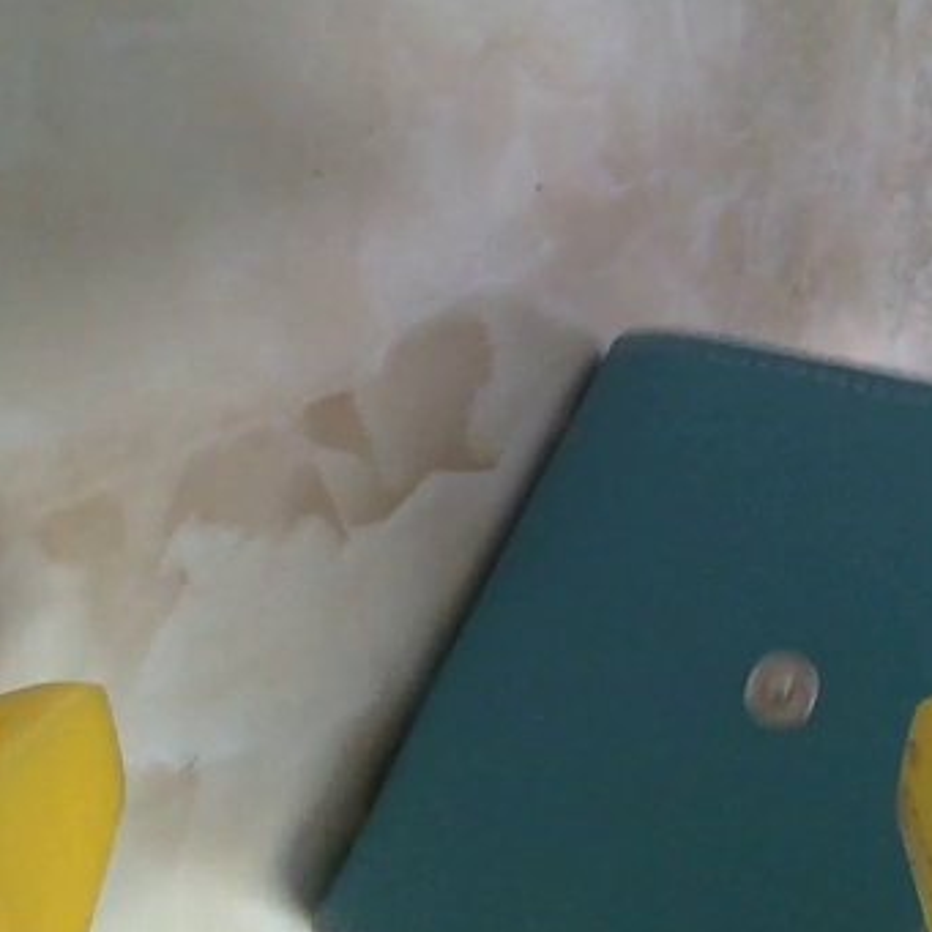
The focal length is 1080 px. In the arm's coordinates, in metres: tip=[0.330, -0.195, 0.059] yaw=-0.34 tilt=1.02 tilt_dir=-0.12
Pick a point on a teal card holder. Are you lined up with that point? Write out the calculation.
Teal card holder: pixel (742, 701)
Going straight down, the gripper lands at: (159, 604)
Gap right in the image ~ 0.052 m
Gap up in the image ~ -0.023 m
Image right, in the arm's axes = (cos(yaw), sin(yaw)) = (cos(-0.34), sin(-0.34)) = (0.943, -0.333)
Image up, in the arm's axes = (-sin(yaw), cos(yaw)) = (0.333, 0.943)
Move = gap right * image right + gap up * image up = 0.052 * (0.943, -0.333) + (-0.023) * (0.333, 0.943) = (0.041, -0.039) m
New position = tip + move = (0.330, -0.195) + (0.041, -0.039) = (0.371, -0.234) m
Distance to move = sqrt(0.041**2 + (-0.039)**2) = 0.057 m
Lined up (within 0.02 m)? 0.057 >= 0.02, so no
